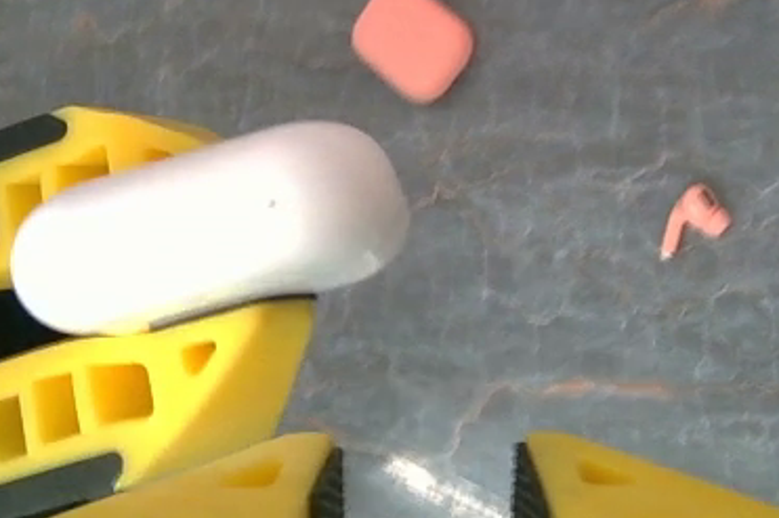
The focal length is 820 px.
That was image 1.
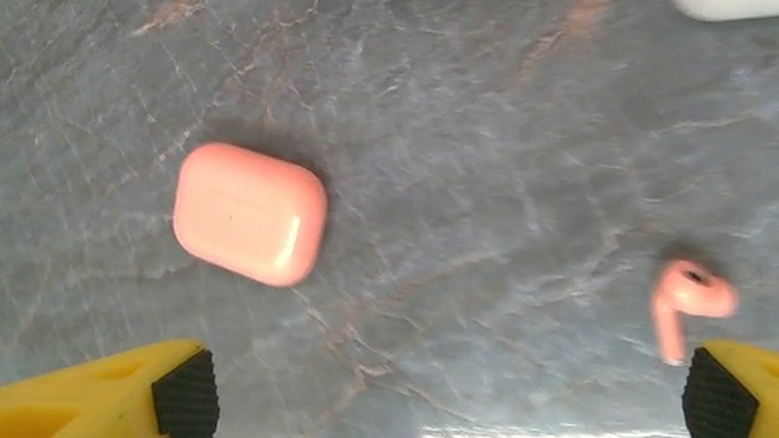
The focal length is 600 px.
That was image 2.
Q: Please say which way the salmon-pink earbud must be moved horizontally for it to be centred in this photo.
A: left
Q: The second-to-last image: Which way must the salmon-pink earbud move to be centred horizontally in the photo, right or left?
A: left
